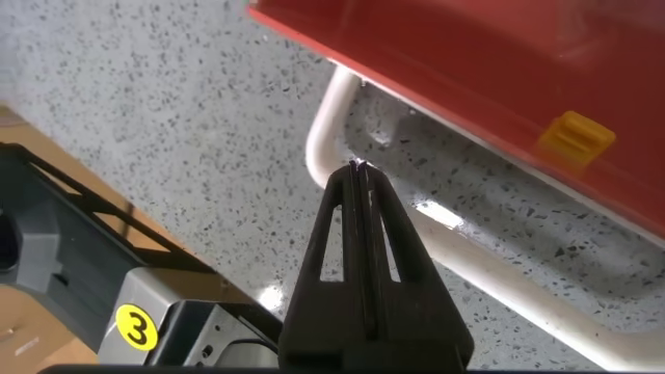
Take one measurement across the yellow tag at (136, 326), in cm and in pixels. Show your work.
Actual size ≈ 4.9 cm
Opposite edges: (118, 308), (154, 345)
Apparent size = sqrt((154 - 118)^2 + (345 - 308)^2) = 52 px
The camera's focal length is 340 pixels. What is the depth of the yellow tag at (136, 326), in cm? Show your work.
Depth = focal length * actual size / apparent size = 340 * 4.9 / 52 = 32.0 cm
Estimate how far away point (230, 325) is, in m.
0.312
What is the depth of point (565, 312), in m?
0.120
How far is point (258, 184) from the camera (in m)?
0.189
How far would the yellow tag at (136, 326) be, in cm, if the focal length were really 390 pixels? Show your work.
Depth = focal length * actual size / apparent size = 390 * 4.9 / 52 = 36.8 cm
